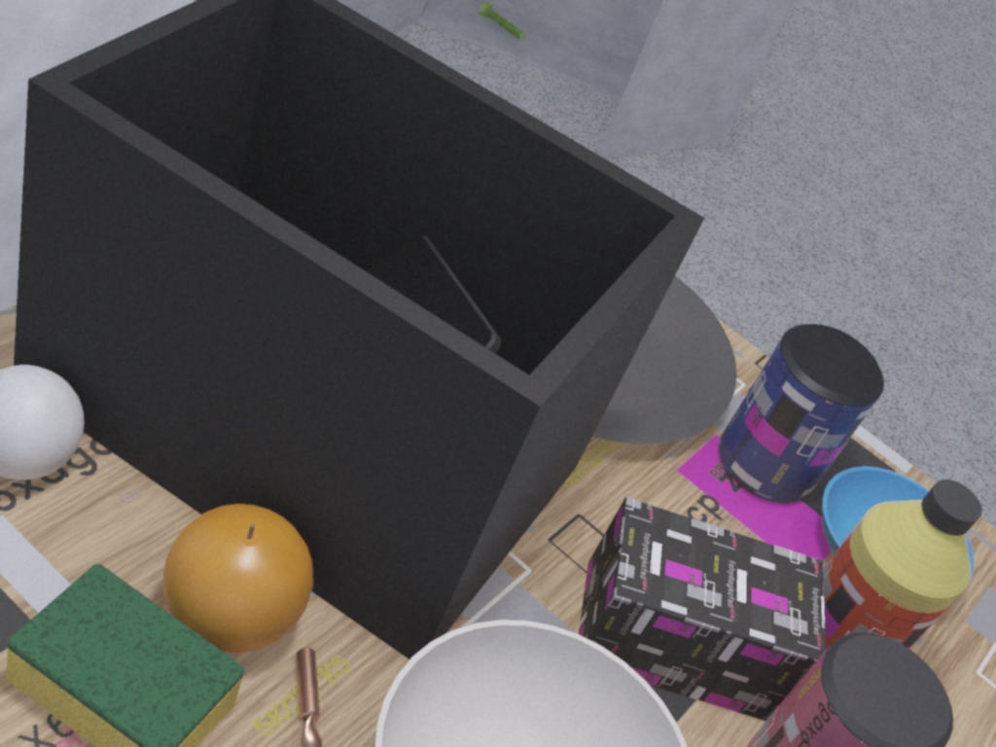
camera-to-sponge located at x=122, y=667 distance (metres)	0.638
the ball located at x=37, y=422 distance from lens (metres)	0.701
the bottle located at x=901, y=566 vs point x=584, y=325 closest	point x=584, y=325
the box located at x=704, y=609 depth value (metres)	0.729
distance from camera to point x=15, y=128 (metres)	1.067
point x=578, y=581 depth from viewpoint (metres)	0.806
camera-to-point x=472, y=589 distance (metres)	0.744
